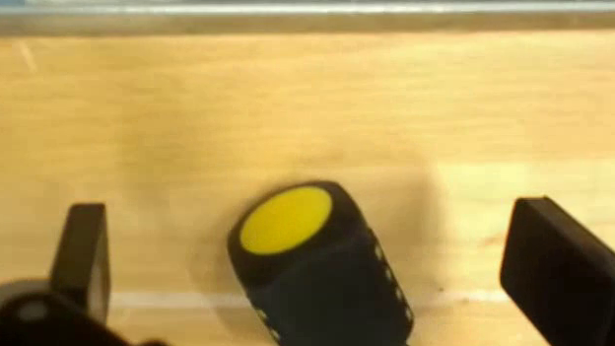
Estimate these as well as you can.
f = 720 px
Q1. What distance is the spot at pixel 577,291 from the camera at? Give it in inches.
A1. about 5.6 in

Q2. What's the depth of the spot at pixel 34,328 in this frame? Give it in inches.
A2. about 4.0 in

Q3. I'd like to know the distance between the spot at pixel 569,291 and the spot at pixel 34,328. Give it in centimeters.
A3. about 9.9 cm

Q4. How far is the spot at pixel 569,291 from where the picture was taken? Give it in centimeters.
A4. about 14.5 cm

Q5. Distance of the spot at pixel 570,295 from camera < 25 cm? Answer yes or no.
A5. yes

